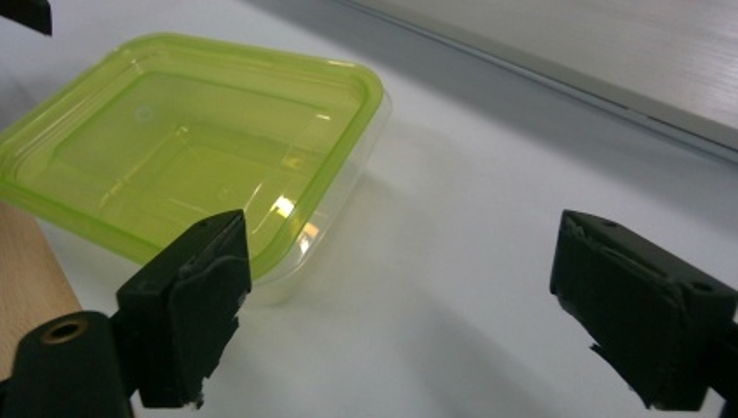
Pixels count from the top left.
the green lidded container @ column 192, row 148 compared to the spot at column 322, row 356, nearer:
The spot at column 322, row 356
estimated 3D distance, the spot at column 463, row 291 to the spot at column 629, row 121:
12.9 centimetres
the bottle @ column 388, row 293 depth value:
Not in view
